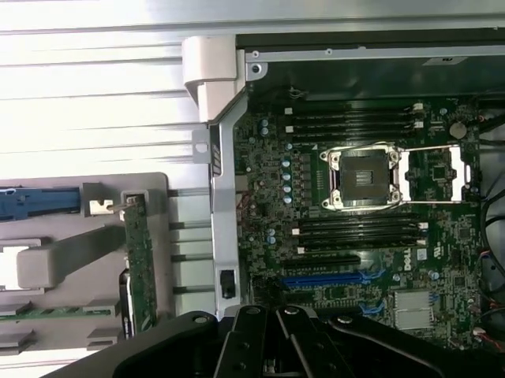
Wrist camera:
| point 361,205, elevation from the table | 0.015 meters |
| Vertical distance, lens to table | 0.376 meters |
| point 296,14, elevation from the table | 0.000 meters |
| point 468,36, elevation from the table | 0.152 meters |
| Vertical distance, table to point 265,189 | 0.017 meters |
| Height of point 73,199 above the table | 0.054 meters |
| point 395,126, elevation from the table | 0.016 meters |
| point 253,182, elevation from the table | 0.017 meters |
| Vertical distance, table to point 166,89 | 0.000 meters |
